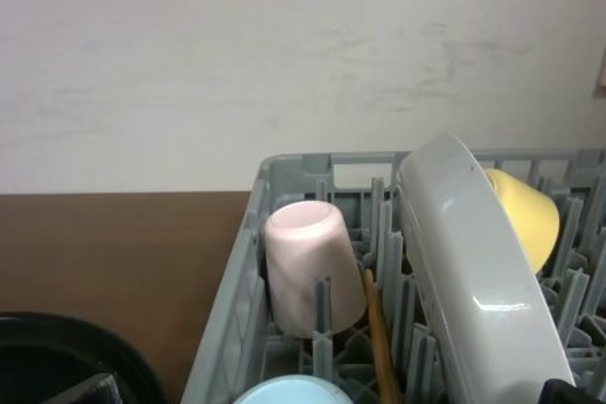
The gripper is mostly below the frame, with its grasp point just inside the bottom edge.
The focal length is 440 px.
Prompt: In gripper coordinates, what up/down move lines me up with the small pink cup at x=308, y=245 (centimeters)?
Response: 6 cm down

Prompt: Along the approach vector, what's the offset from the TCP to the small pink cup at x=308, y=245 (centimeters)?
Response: 20 cm

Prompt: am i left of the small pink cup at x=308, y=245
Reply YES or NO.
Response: NO

